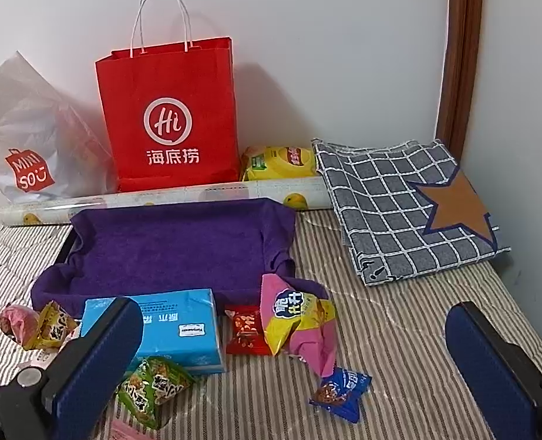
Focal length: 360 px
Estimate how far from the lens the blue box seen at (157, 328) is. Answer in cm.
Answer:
34.9 cm
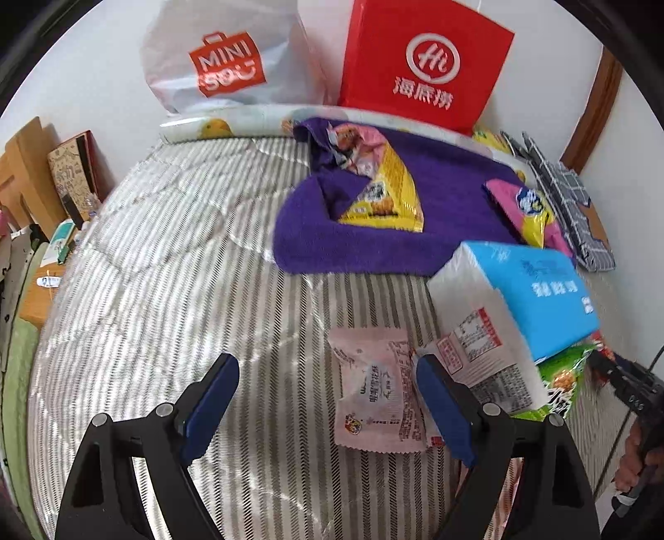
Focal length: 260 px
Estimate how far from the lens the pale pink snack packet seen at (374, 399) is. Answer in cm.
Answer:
11.7 cm
